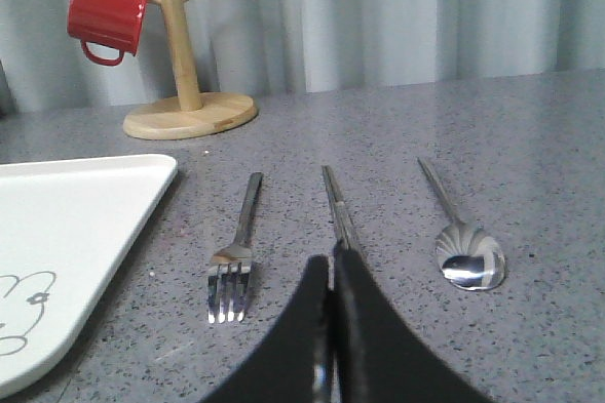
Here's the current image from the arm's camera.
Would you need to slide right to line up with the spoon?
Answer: yes
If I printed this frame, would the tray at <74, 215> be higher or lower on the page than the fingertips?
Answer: higher
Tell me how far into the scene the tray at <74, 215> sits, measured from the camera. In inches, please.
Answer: 14.9
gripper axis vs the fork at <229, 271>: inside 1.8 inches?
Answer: no
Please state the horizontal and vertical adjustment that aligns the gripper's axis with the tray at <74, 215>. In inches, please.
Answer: left by 7.5, down by 4.2
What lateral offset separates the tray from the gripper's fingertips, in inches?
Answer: left by 7.5
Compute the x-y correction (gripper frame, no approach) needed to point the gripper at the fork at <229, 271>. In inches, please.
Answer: left by 2.3, down by 3.6
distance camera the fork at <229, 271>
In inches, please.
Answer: 11.2
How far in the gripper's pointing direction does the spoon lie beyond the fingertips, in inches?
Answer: 6.1
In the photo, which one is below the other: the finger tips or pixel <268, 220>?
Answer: the finger tips
